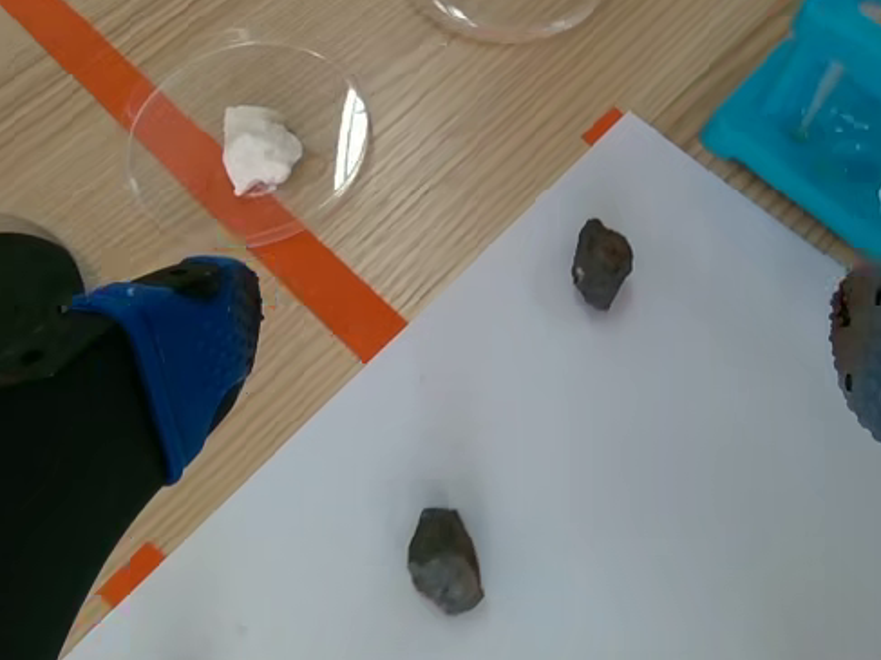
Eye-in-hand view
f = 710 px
estimated width of the dark rock at (444, 557): 1.8 cm
depth at the dark rock at (444, 557): 19.2 cm
the dark rock at (444, 557) estimated length: 2.9 cm
